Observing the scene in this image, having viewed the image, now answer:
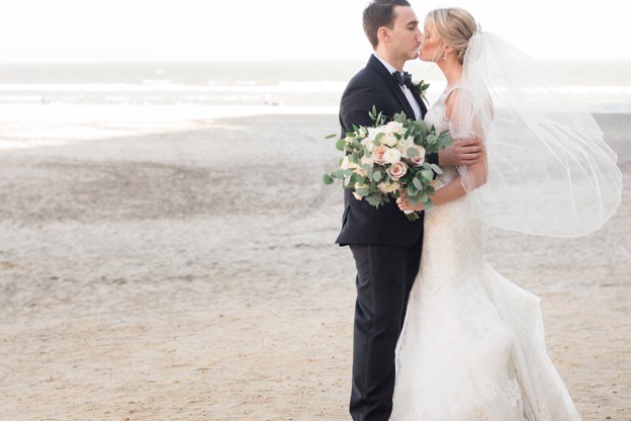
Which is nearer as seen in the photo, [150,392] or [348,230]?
[348,230]

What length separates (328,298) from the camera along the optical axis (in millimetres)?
8172

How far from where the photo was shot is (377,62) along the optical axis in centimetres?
403

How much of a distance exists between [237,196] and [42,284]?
5244 millimetres

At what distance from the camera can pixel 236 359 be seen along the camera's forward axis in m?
6.18

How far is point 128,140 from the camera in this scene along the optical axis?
20.4 meters

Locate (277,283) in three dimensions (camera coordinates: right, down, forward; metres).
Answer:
(-0.36, 0.70, 8.78)

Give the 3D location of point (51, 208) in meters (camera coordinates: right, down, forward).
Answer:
(-3.57, -0.02, 12.44)

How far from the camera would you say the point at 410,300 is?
427cm

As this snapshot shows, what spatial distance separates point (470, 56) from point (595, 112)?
97.6ft

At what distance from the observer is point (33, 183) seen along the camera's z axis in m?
14.1

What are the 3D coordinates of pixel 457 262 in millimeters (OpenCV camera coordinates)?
(637, 233, 4141)

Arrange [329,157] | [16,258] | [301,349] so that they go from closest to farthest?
[301,349]
[16,258]
[329,157]

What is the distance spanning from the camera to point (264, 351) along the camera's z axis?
638 cm

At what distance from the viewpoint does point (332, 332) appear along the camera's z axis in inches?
273

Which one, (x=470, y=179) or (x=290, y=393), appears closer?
(x=470, y=179)

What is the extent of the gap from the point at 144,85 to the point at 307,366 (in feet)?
219

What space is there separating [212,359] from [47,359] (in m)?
1.16

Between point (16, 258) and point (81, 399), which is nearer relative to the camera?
point (81, 399)

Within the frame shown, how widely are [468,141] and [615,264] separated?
6.22 m

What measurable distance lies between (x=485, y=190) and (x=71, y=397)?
9.00 ft

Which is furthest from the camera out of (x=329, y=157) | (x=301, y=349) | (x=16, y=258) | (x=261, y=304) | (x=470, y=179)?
(x=329, y=157)

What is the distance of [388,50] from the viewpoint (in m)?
4.00
